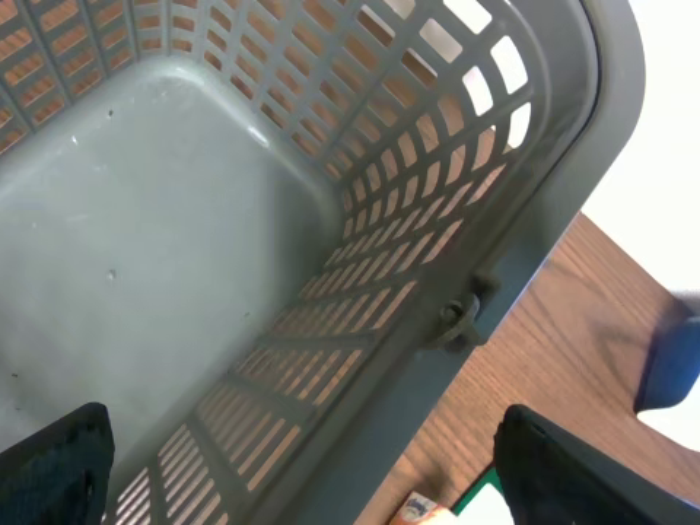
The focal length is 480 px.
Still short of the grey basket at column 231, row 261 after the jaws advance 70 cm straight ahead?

no

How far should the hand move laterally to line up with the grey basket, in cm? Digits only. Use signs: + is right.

-5.8

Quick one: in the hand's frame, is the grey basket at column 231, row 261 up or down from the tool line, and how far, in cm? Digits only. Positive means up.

-9.7

